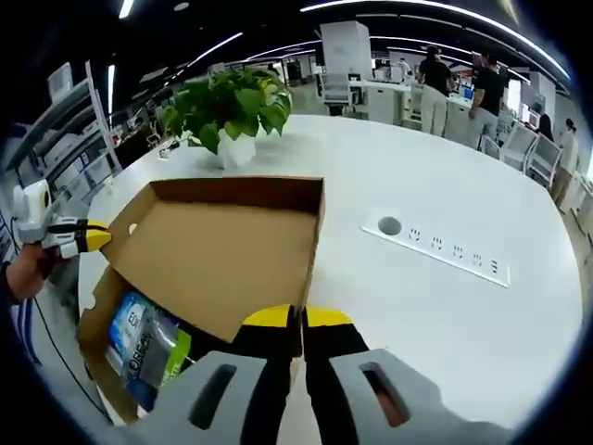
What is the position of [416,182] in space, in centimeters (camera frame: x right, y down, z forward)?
(26.3, -8.1, 37.0)

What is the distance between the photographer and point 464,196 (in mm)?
314

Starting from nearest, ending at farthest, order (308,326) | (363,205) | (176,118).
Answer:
(308,326)
(363,205)
(176,118)

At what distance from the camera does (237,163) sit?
529mm

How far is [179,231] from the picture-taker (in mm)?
215

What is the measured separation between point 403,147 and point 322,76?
2806mm

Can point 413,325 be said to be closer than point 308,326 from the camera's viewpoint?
No

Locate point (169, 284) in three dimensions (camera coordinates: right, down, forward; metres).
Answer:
(-0.136, 0.069, 0.166)

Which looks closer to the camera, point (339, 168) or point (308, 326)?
point (308, 326)

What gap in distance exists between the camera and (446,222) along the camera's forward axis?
275mm

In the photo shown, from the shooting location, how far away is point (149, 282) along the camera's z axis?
169 mm

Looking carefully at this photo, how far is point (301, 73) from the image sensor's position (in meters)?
4.469

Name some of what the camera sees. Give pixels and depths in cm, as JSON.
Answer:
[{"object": "box", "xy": [222, 250], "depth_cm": 18.5}]

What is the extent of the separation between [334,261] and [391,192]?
198 mm

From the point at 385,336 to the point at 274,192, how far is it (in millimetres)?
205

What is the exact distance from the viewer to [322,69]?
416.3cm

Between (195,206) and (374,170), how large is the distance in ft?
1.249

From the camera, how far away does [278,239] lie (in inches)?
7.24
